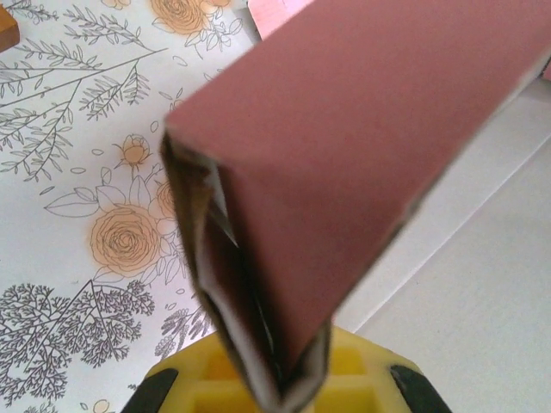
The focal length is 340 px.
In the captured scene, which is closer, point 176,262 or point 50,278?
point 50,278

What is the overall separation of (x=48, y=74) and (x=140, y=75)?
0.170 ft

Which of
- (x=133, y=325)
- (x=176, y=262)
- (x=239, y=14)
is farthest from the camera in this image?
(x=239, y=14)

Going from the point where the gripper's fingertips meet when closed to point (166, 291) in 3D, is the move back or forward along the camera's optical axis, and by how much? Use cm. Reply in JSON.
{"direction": "forward", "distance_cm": 11.6}

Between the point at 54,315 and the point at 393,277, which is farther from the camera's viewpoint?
the point at 393,277

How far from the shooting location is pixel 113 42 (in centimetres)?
21.2

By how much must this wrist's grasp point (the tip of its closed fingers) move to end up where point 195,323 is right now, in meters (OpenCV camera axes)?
(-0.056, 0.041, 0.123)

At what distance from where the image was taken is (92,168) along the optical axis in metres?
0.194

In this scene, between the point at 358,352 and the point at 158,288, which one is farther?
the point at 158,288

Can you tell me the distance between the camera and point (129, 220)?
203 millimetres

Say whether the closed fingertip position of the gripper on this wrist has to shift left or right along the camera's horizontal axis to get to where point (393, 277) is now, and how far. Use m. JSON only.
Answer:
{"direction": "right", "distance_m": 0.116}

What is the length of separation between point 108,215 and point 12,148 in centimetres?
5.8

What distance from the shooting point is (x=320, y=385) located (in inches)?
2.31

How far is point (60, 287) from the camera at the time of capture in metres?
0.177

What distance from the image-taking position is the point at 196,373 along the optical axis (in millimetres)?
62

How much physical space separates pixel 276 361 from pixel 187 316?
0.539 feet

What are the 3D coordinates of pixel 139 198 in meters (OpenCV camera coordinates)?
(-0.087, -0.005, 0.208)

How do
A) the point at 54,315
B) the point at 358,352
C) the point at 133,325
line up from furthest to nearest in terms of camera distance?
1. the point at 133,325
2. the point at 54,315
3. the point at 358,352

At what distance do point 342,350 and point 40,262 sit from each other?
0.171 meters

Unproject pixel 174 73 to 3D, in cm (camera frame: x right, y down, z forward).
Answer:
(-7.3, -9.4, 23.4)

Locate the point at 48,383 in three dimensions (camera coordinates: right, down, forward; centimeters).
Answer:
(-11.6, 8.9, 16.8)

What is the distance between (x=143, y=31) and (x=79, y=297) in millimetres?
175

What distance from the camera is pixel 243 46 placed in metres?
0.274

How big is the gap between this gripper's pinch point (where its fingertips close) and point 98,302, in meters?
0.139

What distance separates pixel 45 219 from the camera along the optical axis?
17.7 centimetres

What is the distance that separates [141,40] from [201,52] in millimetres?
44

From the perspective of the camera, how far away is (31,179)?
17.6 cm
